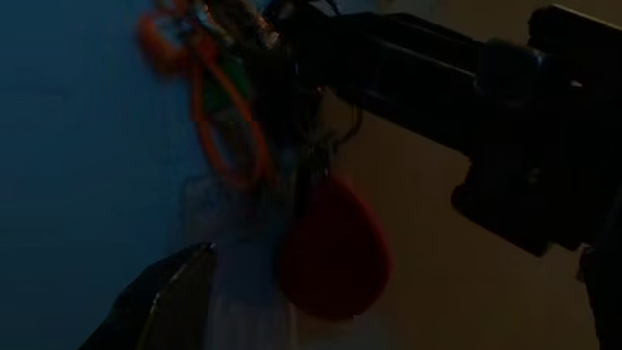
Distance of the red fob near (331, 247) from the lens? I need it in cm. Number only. 19.4
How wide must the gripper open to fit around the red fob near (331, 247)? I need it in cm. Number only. 3.7
